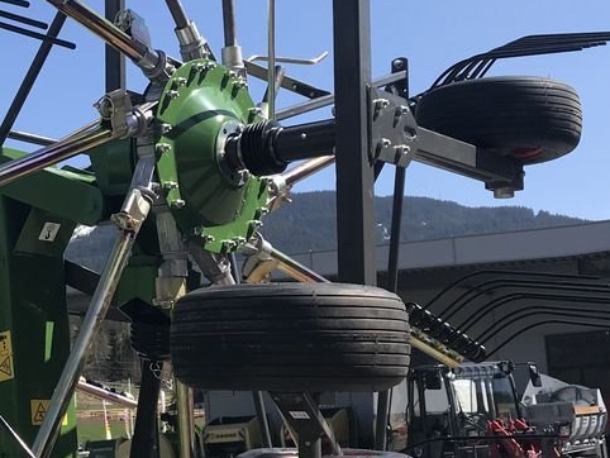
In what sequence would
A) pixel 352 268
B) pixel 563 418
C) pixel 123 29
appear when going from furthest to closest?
pixel 563 418 → pixel 123 29 → pixel 352 268

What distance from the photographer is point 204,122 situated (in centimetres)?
351

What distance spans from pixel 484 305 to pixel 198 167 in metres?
1.31

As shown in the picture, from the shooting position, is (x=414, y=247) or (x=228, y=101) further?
(x=414, y=247)

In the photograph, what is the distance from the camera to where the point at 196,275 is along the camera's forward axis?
372 centimetres

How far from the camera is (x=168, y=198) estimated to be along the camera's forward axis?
10.9 ft

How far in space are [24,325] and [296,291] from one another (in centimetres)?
138

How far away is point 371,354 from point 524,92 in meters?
1.76

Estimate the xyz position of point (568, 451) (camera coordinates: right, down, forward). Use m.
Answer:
(3.59, 3.07, 15.95)

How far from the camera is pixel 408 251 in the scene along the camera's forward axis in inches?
1160

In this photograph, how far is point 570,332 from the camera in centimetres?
3160

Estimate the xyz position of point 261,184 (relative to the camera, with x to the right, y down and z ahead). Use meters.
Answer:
(-0.15, -0.15, 3.81)

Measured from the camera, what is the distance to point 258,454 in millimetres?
2897

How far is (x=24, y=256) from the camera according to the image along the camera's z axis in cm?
364

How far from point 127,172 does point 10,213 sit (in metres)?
0.44

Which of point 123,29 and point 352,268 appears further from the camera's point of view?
point 123,29

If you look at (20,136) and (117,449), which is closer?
(20,136)

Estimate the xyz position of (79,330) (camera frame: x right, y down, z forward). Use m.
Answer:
(-0.63, 0.29, 3.06)

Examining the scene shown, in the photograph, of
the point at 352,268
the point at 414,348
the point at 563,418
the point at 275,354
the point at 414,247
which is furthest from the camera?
the point at 414,247

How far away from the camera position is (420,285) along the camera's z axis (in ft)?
98.2

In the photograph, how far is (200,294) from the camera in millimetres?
2642

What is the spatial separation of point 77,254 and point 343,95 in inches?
52.1

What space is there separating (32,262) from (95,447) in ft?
65.5
